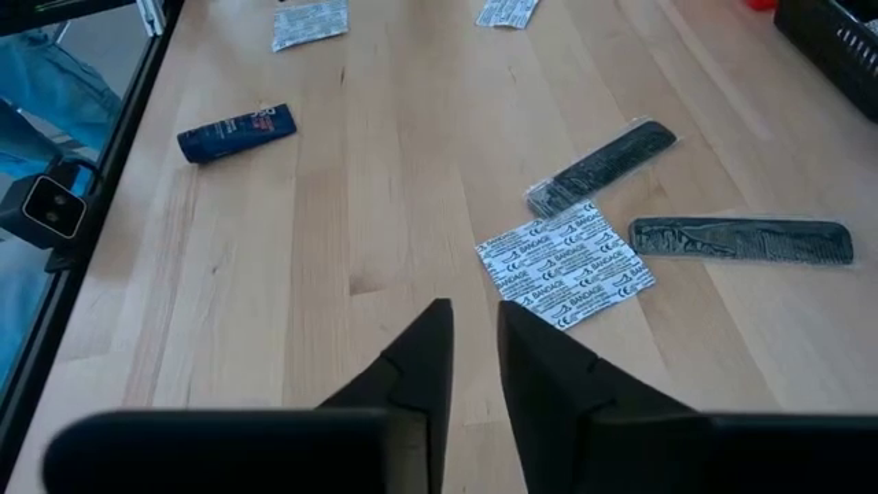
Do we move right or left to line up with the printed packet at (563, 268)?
Right.

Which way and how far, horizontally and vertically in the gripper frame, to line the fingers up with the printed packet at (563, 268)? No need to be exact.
Right: 7 centimeters, down: 6 centimeters.

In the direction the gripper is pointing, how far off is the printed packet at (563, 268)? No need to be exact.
About 18 centimeters.

